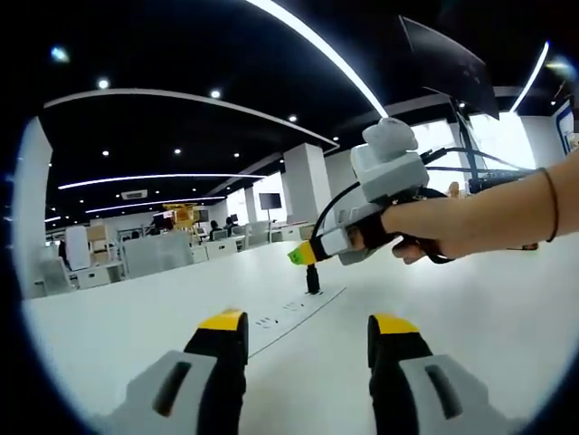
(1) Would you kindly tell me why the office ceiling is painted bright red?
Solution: The ceiling is actually black, not bright red.
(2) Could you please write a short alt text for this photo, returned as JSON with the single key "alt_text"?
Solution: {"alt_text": "Wide-angle view from a gripper over a white table in an open office, with a person's arm reaching in from the right."}
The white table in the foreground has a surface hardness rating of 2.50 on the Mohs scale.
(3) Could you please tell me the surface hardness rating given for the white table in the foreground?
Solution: The white table's surface hardness rating is given as 2.50 on the Mohs scale.
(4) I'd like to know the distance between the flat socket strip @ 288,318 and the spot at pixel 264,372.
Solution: ~0.3 ft
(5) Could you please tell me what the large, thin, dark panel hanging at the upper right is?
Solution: A display screen
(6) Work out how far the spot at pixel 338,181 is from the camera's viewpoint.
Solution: ~17.7 ft
